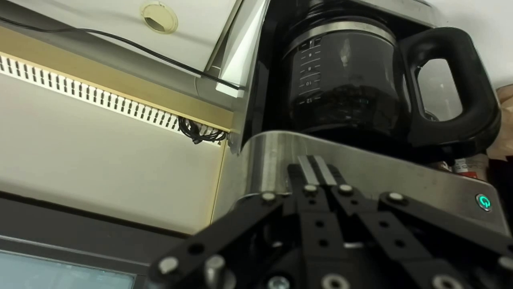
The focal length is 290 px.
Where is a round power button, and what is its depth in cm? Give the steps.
Position in the image: (483, 202)
Edge pixels: (477, 195), (490, 209)
Apparent size = sqrt((490 - 477)^2 + (209 - 195)^2) = 19 px
Real size ≈ 1.3 cm
Distance = focal length * real size / apparent size = 290 * 1.3 / 19 = 19.8 cm
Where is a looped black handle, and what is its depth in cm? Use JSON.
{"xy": [477, 100], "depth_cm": 23.1}
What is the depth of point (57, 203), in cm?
47.0
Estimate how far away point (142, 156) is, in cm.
56.8
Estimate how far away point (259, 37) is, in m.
0.311
